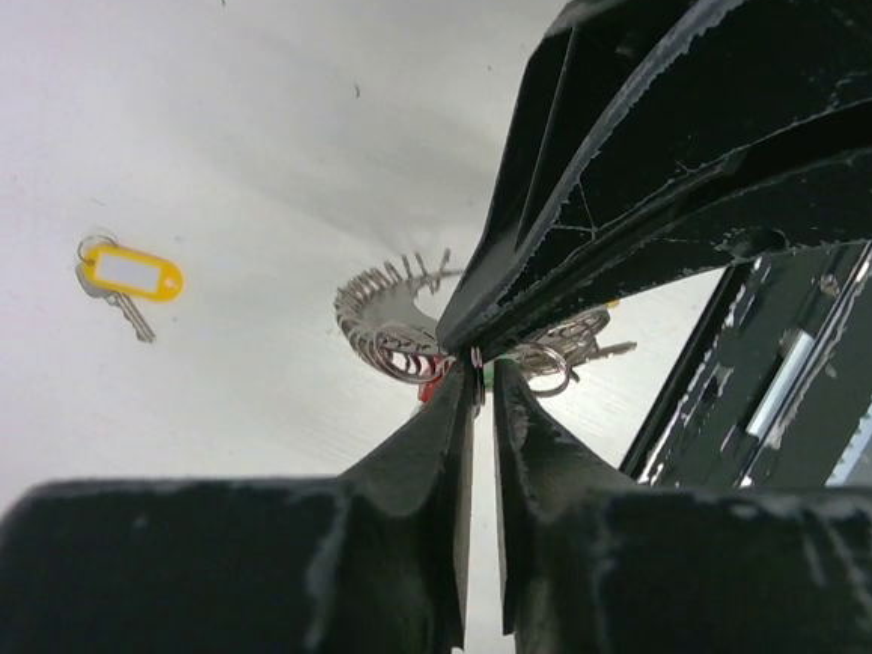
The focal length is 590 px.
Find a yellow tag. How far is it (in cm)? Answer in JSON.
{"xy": [125, 270], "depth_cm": 30.2}
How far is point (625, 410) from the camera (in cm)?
35.1
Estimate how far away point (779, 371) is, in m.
0.354
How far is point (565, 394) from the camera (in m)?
0.345
